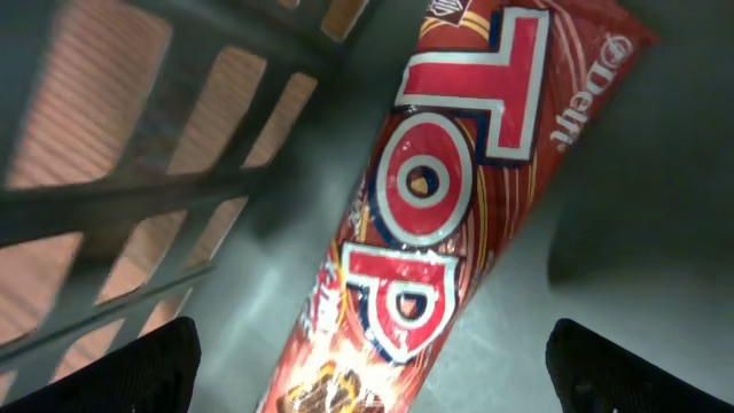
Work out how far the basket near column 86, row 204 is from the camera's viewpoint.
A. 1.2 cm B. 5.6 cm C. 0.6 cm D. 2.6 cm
B.
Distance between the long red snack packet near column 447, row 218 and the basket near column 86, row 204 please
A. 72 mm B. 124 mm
A.
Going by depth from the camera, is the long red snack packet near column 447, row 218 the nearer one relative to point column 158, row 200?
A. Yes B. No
B.
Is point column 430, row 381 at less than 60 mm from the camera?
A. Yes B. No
B.
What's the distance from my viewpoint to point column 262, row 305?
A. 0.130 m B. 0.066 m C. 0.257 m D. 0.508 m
A.
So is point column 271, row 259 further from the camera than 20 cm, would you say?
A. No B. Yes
A.
